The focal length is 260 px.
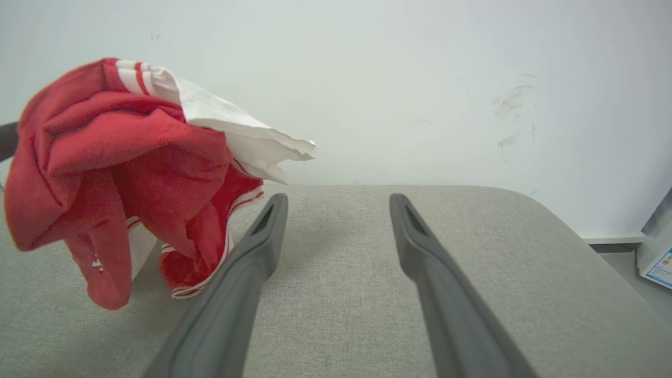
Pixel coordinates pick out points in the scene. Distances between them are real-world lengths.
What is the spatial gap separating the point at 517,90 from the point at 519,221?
1.033 feet

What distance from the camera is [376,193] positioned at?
0.429 m

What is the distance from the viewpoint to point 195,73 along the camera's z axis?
20.64 inches

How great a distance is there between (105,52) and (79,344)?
56.5 centimetres

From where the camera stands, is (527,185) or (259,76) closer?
(259,76)

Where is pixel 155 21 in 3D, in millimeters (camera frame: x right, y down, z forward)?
(-344, -318, 478)

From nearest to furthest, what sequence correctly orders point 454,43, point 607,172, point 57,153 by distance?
point 57,153, point 454,43, point 607,172

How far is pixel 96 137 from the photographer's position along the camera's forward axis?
0.127 meters

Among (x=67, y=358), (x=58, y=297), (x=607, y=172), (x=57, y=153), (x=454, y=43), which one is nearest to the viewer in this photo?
(x=57, y=153)

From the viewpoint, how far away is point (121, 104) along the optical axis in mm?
141

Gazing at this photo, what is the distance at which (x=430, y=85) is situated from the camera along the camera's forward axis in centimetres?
52.4

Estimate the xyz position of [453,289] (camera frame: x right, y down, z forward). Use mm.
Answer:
(31, 27, 66)

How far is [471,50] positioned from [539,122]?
230mm

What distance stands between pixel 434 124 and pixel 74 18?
770 mm

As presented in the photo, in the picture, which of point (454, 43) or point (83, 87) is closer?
point (83, 87)

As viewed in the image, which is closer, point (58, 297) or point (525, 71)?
point (58, 297)

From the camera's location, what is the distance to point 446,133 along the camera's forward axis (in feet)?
1.875

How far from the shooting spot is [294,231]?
13.38 inches

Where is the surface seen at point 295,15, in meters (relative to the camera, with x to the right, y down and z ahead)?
(-0.072, -0.316, 0.470)

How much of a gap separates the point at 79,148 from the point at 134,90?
1.76 inches

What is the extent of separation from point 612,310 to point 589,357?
0.076 m

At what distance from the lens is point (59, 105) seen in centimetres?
13.0

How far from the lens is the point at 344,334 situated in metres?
0.224
